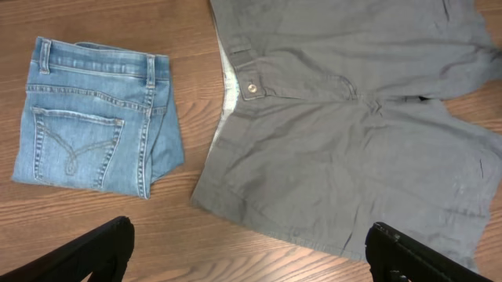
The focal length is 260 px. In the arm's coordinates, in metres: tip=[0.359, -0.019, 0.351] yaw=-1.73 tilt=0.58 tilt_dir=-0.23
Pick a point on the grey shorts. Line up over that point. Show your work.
Grey shorts: pixel (343, 153)
Spot straight below the gripper: (242, 185)
Error right in the picture ≈ 0.184 m
Error up in the picture ≈ 0.059 m
Picture right, in the arm's axes = (cos(yaw), sin(yaw)) = (cos(-1.73), sin(-1.73)) = (-0.159, -0.987)
Picture up, in the arm's axes = (-sin(yaw), cos(yaw)) = (0.987, -0.159)
Move = error right × picture right + error up × picture up = 0.184 × (-0.159, -0.987) + 0.059 × (0.987, -0.159) = (0.029, -0.191) m
New position = tip + move = (0.359, -0.019) + (0.029, -0.191) = (0.388, -0.210) m
Length of the move = √(0.029² + (-0.191)²) = 0.193 m
Lined up before moving (within 0.02 m)? 0.193 ≥ 0.02, so no
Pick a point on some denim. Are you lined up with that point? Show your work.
Denim: pixel (100, 144)
Spot straight below the gripper: (242, 185)
Error right in the picture ≈ -0.236 m
Error up in the picture ≈ 0.067 m
Picture right, in the arm's axes = (cos(yaw), sin(yaw)) = (cos(-1.73), sin(-1.73)) = (-0.159, -0.987)
Picture up, in the arm's axes = (-sin(yaw), cos(yaw)) = (0.987, -0.159)
Move = error right × picture right + error up × picture up = -0.236 × (-0.159, -0.987) + 0.067 × (0.987, -0.159) = (0.104, 0.222) m
New position = tip + move = (0.359, -0.019) + (0.104, 0.222) = (0.463, 0.203) m
Length of the move = √(0.104² + 0.222²) = 0.245 m
Lined up (within 0.02 m)? 0.245 ≥ 0.02, so no
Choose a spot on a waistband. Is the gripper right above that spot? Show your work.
Waistband: pixel (84, 56)
Spot straight below the gripper: (242, 185)
Error right in the picture ≈ -0.255 m
Error up in the picture ≈ 0.204 m
Picture right, in the arm's axes = (cos(yaw), sin(yaw)) = (cos(-1.73), sin(-1.73)) = (-0.159, -0.987)
Picture up, in the arm's axes = (-sin(yaw), cos(yaw)) = (0.987, -0.159)
Move = error right × picture right + error up × picture up = -0.255 × (-0.159, -0.987) + 0.204 × (0.987, -0.159) = (0.242, 0.219) m
New position = tip + move = (0.359, -0.019) + (0.242, 0.219) = (0.601, 0.200) m
Length of the move = √(0.242² + 0.219²) = 0.326 m
Lined up (within 0.02 m)? 0.326 ≥ 0.02, so no
